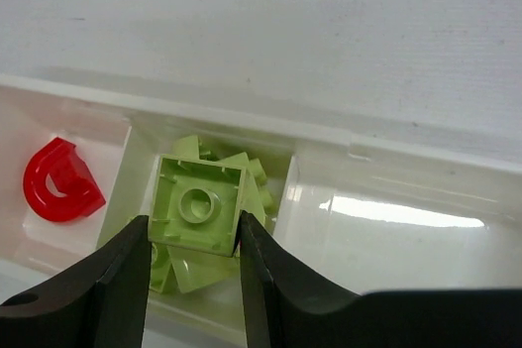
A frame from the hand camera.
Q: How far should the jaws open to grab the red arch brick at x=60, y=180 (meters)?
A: Approximately 0.042 m.
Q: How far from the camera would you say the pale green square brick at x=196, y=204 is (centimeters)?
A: Depth: 13.9 cm.
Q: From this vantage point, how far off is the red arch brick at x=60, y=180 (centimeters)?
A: 23.2 cm.
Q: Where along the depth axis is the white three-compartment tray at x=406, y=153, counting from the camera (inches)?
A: I'd estimate 5.9 in.
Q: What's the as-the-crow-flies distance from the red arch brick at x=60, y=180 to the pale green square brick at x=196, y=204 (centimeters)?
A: Estimated: 12.6 cm.
